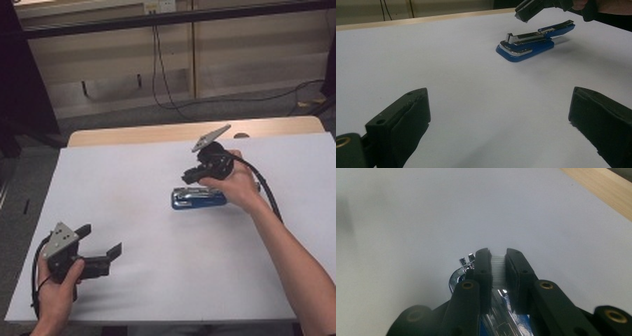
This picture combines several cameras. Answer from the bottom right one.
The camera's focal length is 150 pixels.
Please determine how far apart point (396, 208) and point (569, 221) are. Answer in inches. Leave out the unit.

10

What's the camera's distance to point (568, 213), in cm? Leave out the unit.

21

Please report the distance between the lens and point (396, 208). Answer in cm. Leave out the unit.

24

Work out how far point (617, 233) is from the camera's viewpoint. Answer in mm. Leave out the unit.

185

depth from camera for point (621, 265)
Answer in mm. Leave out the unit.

165

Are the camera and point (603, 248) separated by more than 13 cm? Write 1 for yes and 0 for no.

1

